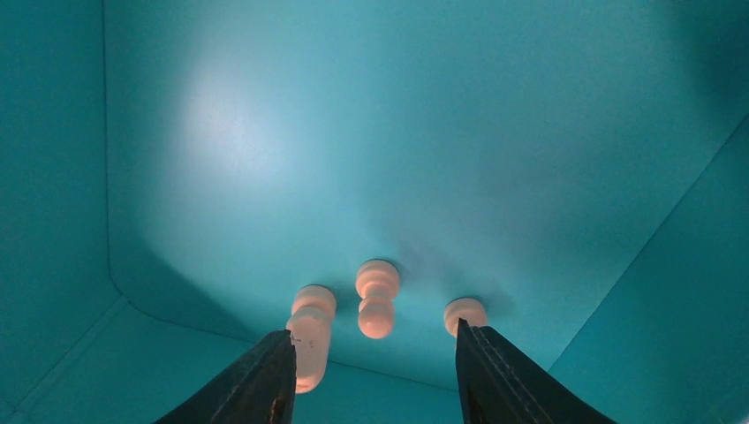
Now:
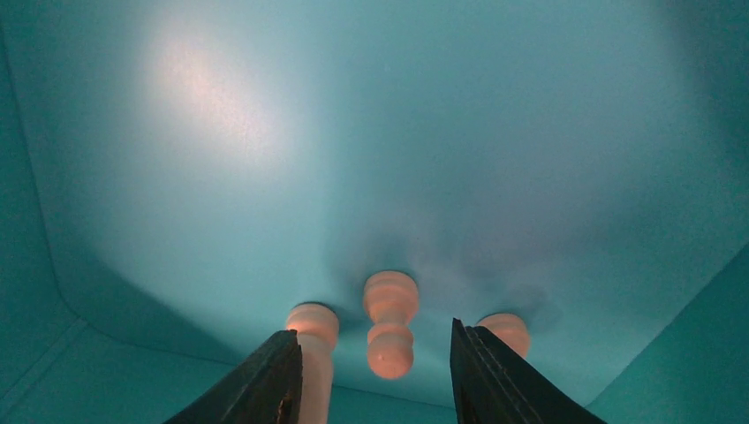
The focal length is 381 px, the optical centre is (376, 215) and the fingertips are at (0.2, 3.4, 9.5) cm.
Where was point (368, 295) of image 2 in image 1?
[360, 278]
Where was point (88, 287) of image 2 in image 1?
[133, 268]
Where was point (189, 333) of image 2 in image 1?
[211, 311]
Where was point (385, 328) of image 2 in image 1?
[373, 299]
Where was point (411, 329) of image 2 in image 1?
[394, 305]
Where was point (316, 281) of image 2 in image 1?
[319, 268]
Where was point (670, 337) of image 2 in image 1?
[596, 323]
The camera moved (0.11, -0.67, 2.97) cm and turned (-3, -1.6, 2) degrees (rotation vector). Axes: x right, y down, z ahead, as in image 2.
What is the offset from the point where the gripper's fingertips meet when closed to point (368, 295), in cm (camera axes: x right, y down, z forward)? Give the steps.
Same point in image 1: (360, 278)
Lens distortion: small
Corrected for the turn = (360, 278) rotated by (3, 1.6, -2) degrees = (373, 258)
Parallax in y = 258 - 295 = -37 px
Pixels from centre = 258 - 215 = 43 px
Depth = (focal length · move down - pixels from centre · move ahead) / parallax = (381 · (-0.67) - 43 · 2.97) / (-37) = (-255.27 - 127.71) / (-37) = -382.98 / (-37) = 10.4 cm
Right of the camera = (x - centre x) · depth / focal length = (368 - 376) · 10.4 / 381 = -0.2 cm
Down from the camera = (y - centre y) · depth / focal length = (295 - 215) · 10.4 / 381 = 2.2 cm
Offset = (right, down, depth) - fingertips = (-0.2, 2.2, 10.4) - (0.2, 3.4, 9.5) = (-0.4, -1.2, 0.9) cm
If I closed now, would that point be between the fingertips? maybe
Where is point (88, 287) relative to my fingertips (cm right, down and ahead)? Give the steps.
Same point in image 1: (133, 268)
Lens distortion: small
Corrected for the turn = (133, 268) rotated by (3, 1.6, -2) degrees = (151, 255)
Parallax in x = 151 - 88 = 63 px
Pixels from centre = 151 - 376 = -225 px
Depth = (focal length · move right - pixels from centre · move ahead) / parallax = (381 · 0.11 - (-225) · 2.97) / 63 = (41.91 - (-668.25)) / 63 = 710.16 / 63 = 11.3 cm
Right of the camera ≈ -8.7 cm
Down from the camera ≈ 2.2 cm
Offset = (right, down, depth) - fingertips = (-8.7, 2.2, 11.3) - (0.2, 3.4, 9.5) = (-8.9, -1.2, 1.8) cm
If I closed now, would that point be between the fingertips? no
